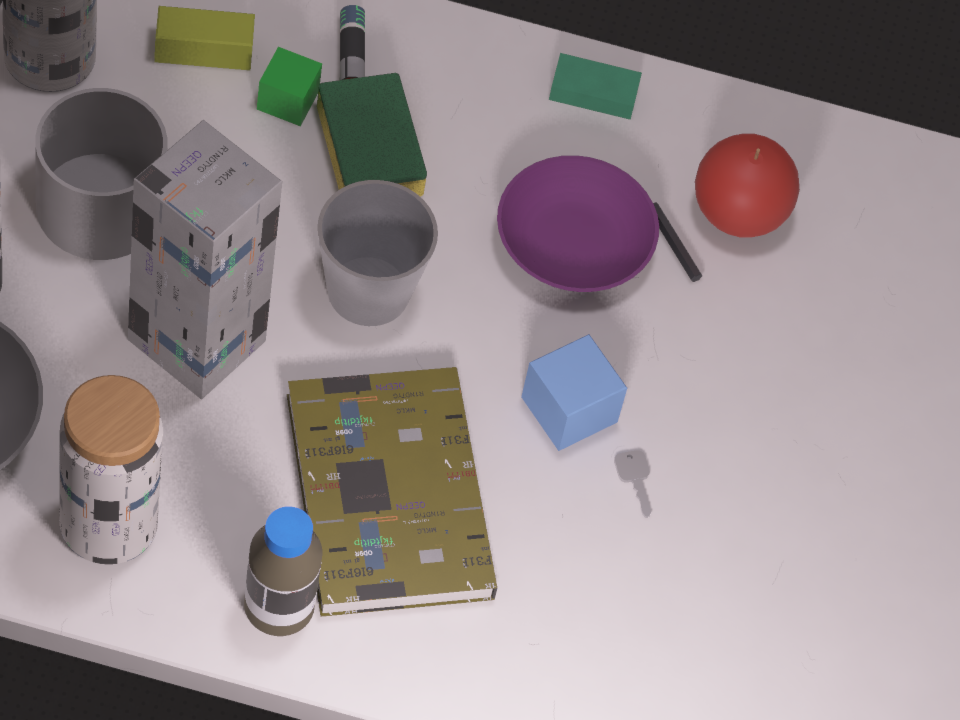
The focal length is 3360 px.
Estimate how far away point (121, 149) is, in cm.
236.8
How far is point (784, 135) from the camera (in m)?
2.455
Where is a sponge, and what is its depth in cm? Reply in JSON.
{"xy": [371, 132], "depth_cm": 238.2}
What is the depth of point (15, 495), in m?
2.233
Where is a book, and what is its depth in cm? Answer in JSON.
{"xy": [391, 491], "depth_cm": 224.4}
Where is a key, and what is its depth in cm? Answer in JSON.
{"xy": [634, 475], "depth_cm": 228.9}
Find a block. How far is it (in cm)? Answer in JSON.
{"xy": [595, 86], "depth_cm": 243.8}
